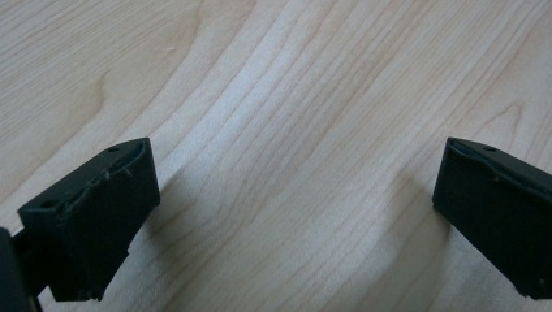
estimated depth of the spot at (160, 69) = 4.5 in
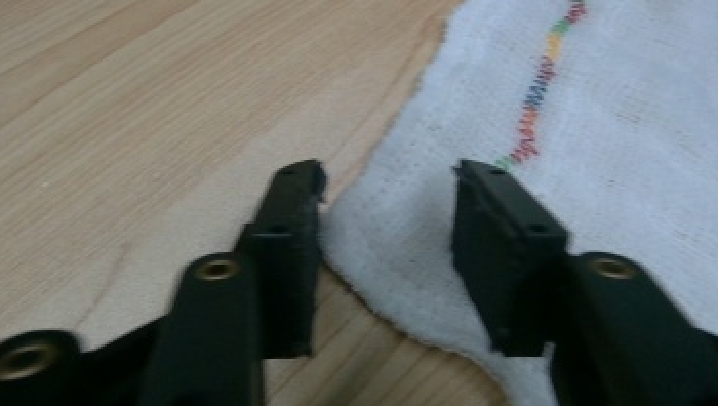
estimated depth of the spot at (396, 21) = 5.6 in
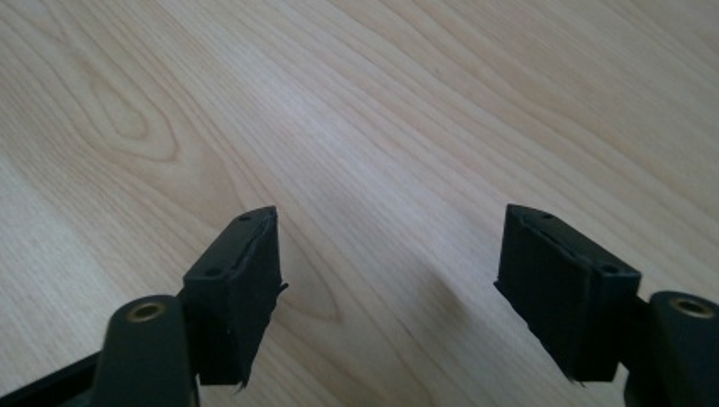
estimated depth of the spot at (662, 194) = 5.8 in
